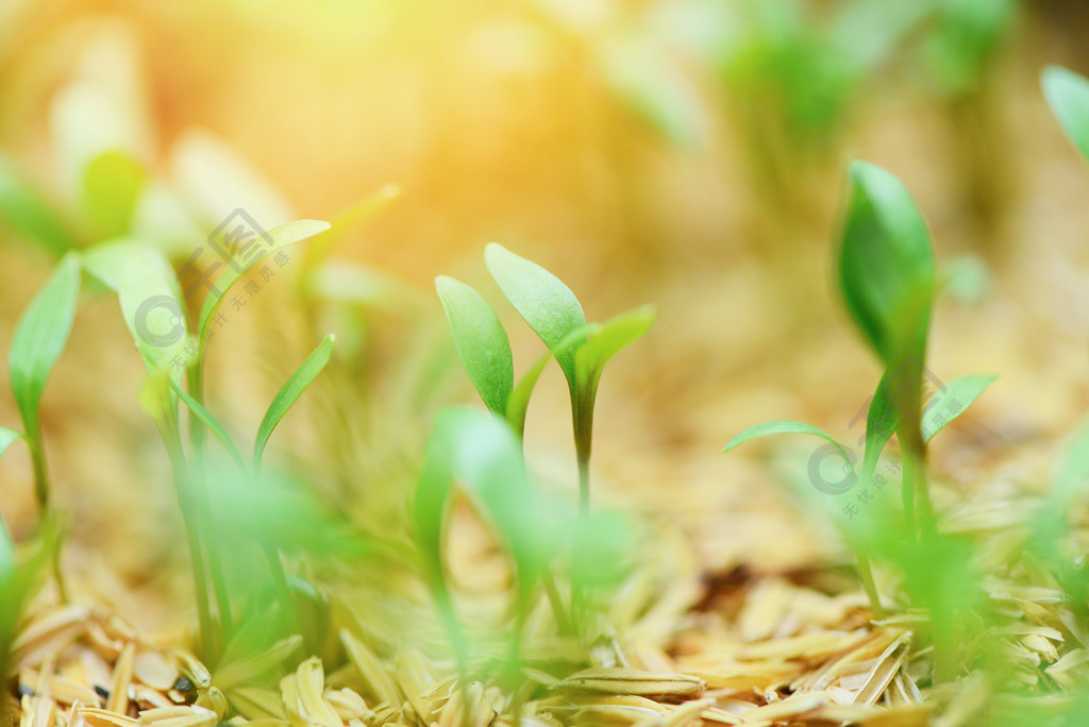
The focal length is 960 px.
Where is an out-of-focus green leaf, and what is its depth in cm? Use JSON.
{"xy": [888, 266], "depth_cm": 8.9}
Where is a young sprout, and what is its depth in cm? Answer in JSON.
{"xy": [901, 345], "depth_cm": 8.1}
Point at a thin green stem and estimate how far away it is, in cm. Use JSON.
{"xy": [208, 512], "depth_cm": 8.8}
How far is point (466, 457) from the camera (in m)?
0.068
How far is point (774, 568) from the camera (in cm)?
11.1
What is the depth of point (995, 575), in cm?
9.3
